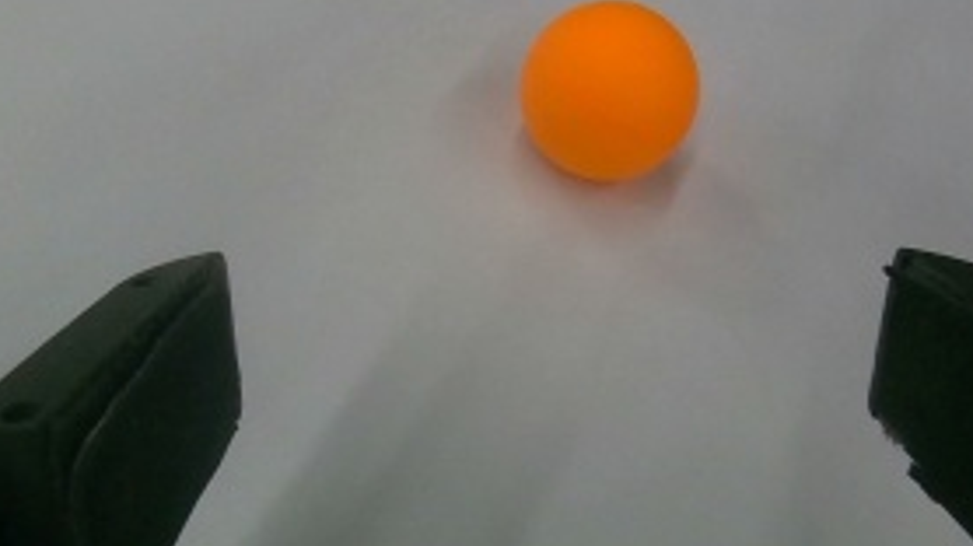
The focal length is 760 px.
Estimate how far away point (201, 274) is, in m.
0.08
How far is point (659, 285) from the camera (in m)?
0.17
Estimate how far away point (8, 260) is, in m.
0.15
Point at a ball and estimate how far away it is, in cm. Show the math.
Pixel: (610, 89)
Edges: (609, 1), (609, 183)
Apparent size = 183 − 1 = 182 px
True size ≈ 3.9 cm
Distance = focal length × true size / apparent size = 760 × 3.9 / 182 = 16.3 cm
